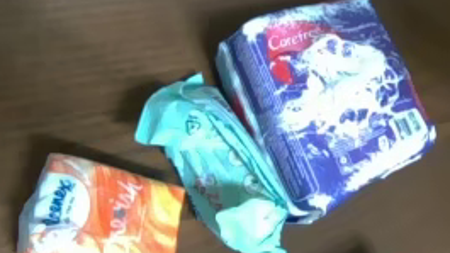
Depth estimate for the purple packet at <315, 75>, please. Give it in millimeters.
332 millimeters.

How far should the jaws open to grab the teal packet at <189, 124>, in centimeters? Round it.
5 centimeters.

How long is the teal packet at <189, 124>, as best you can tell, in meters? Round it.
0.11 meters.

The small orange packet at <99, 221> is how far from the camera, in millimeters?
268 millimeters.

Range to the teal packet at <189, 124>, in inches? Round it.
12 inches.

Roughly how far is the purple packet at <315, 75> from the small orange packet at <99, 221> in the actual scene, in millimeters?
148 millimeters.

